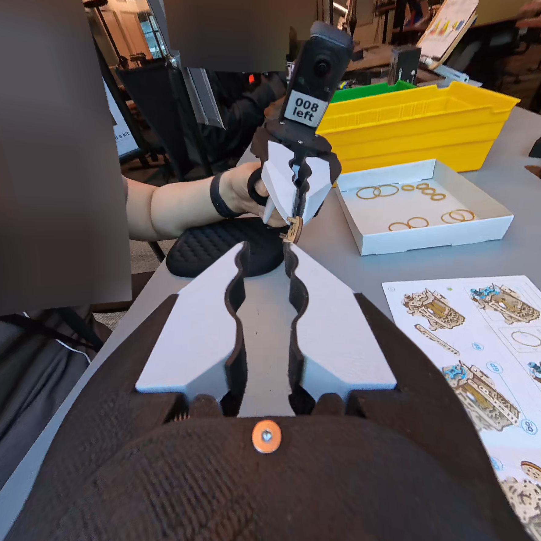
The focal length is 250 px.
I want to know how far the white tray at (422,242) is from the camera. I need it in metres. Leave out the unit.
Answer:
0.304
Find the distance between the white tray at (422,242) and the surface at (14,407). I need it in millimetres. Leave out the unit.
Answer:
470
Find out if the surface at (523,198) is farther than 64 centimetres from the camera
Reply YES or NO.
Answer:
NO
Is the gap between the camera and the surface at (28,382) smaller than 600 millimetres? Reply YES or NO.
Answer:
YES
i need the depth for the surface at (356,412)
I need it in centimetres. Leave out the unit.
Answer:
6.1
